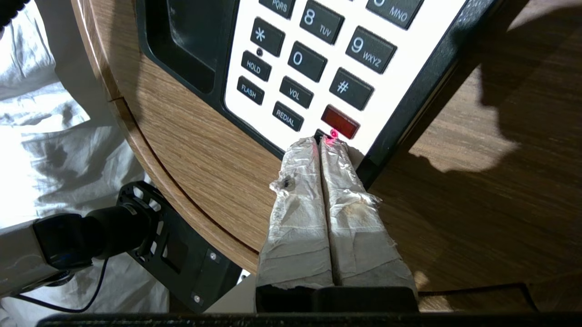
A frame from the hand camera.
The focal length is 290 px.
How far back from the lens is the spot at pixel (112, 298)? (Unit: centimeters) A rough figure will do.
I'd estimate 76 cm.
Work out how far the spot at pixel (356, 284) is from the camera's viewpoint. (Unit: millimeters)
About 65 mm.
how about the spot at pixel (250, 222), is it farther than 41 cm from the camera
No.
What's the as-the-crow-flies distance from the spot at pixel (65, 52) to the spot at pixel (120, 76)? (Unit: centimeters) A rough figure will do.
35 cm or so.
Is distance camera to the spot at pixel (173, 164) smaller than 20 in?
Yes.
